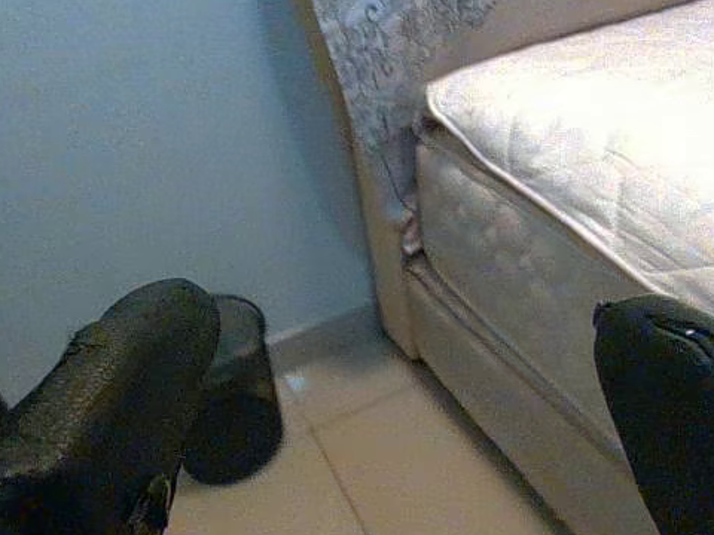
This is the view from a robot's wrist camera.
For the surface at (409, 141) versus the surface at (583, 268), closer to the camera is the surface at (583, 268).
The camera is separated from the surface at (451, 91) by 81 centimetres.
The camera depth at the surface at (507, 534) is 85 centimetres.
A straight line from the surface at (409, 141) to the surface at (507, 534) would be 58 centimetres long.
The z-distance from the camera to the surface at (397, 122) is 87 centimetres.
